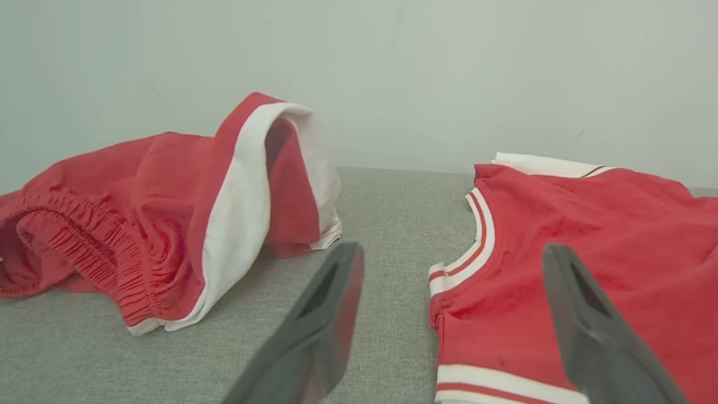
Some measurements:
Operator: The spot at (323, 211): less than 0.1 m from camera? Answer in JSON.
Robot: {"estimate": false}
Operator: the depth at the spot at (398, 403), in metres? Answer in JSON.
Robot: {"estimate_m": 0.215}
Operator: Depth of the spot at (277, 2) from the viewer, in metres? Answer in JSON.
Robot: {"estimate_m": 0.573}
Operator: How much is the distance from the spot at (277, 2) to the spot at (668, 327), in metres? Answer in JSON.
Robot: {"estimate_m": 0.537}
